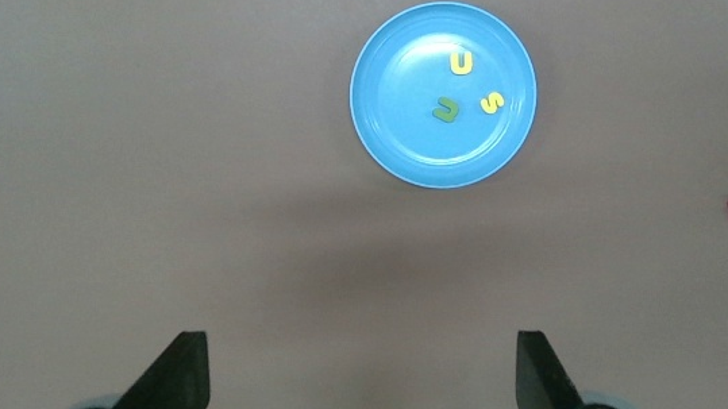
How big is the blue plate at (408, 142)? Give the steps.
True size ~ 19.9 cm
Edge pixels: (376, 161), (510, 28)
Size in pixels = sqrt((510 - 376)**2 + (161 - 28)**2) = 189 px
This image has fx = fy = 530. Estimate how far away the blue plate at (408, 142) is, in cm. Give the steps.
Distance = focal length * true size / size in pixels = 530 * 19.9 / 189 = 55.8 cm
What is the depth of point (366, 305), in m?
0.615
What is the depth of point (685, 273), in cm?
61.2
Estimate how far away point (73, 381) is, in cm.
62.9
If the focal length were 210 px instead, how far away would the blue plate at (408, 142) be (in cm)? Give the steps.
Distance = focal length * true size / size in pixels = 210 * 19.9 / 189 = 22.1 cm
